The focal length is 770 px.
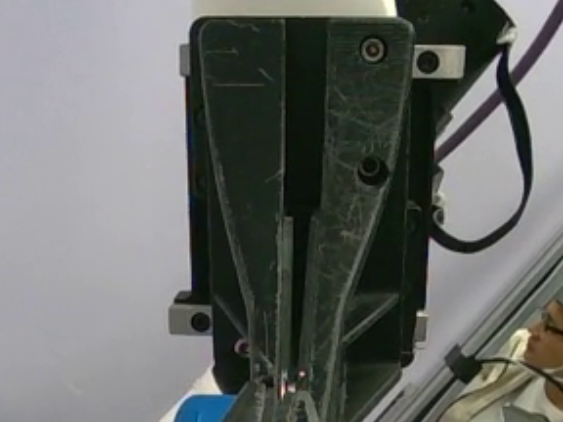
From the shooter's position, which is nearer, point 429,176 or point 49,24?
point 429,176

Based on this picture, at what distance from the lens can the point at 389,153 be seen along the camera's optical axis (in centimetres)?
19.5

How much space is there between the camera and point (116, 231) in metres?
0.80

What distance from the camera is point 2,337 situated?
813 millimetres

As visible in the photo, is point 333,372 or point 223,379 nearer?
point 333,372

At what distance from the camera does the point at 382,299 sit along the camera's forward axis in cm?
21.4

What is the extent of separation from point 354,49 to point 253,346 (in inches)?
3.23

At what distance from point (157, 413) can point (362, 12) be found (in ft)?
2.27

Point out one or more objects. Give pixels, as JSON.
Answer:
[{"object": "keyring", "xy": [288, 383]}]

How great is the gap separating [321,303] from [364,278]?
0.04 meters

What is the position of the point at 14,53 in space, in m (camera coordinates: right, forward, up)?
(-0.257, 0.772, 0.149)

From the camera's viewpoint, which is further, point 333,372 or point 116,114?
point 116,114

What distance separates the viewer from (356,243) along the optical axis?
18.5cm

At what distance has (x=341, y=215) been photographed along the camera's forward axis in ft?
0.62

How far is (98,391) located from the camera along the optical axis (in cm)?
82.9

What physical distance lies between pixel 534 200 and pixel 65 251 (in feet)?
1.62

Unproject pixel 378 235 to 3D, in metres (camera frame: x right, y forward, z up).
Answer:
(0.027, 0.217, -0.007)

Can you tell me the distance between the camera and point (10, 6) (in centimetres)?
76.5
